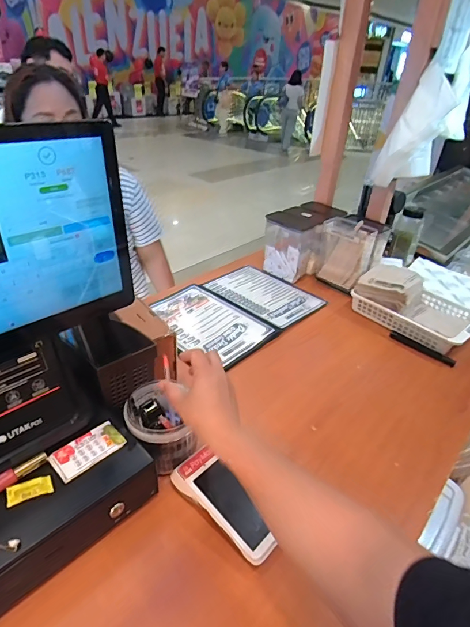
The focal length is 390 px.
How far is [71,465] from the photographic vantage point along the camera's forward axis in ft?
1.712

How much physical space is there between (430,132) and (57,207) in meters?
0.998

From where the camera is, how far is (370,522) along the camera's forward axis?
36.3 centimetres

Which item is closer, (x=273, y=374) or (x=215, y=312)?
(x=273, y=374)

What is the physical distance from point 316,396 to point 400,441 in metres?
0.172

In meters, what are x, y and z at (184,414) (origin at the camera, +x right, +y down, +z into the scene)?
(-0.064, 0.128, 0.497)

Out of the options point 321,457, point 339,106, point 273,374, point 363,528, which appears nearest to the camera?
point 363,528

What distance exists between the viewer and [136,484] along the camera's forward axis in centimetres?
55.0

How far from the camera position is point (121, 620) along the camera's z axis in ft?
1.509

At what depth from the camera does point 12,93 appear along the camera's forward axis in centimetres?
97.3

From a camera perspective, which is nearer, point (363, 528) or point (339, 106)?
point (363, 528)

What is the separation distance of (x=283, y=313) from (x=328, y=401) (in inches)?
12.80

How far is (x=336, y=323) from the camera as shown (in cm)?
105.7

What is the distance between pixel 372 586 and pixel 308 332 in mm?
689

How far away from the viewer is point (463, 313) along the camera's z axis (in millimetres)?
1037

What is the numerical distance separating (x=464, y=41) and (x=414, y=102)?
276 millimetres

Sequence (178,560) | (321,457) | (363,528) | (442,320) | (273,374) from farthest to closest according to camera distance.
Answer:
(442,320) > (273,374) > (321,457) > (178,560) > (363,528)

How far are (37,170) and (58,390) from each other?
11.20 inches

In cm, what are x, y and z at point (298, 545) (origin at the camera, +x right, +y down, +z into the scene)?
(6.3, 23.0, 38.6)

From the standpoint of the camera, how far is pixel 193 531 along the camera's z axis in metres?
0.548

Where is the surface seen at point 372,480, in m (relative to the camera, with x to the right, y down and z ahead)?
(0.231, 0.281, 0.655)

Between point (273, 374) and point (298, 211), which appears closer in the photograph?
point (273, 374)

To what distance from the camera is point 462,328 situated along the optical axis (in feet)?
3.140
